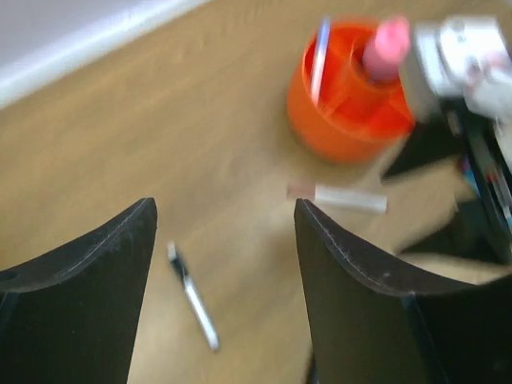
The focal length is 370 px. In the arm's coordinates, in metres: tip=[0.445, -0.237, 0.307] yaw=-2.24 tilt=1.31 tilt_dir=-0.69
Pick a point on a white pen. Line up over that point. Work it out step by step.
White pen: pixel (177, 264)
Spot straight below the gripper: (213, 287)
Gap right in the image ≈ -0.038 m
Gap up in the image ≈ 0.022 m
Image right, in the arm's axes = (cos(yaw), sin(yaw)) = (cos(-2.24), sin(-2.24)) = (-0.620, -0.784)
Image up, in the arm's axes = (-sin(yaw), cos(yaw)) = (0.784, -0.620)
Move = gap right * image right + gap up * image up = -0.038 * (-0.620, -0.784) + 0.022 * (0.784, -0.620) = (0.041, 0.016) m
Target = tip + move = (0.445, -0.237) + (0.041, 0.016) = (0.486, -0.221) m
Distance to move = sqrt(0.041^2 + 0.016^2) = 0.044 m
Lined up before moving (within 0.02 m)? 0.044 >= 0.02, so no
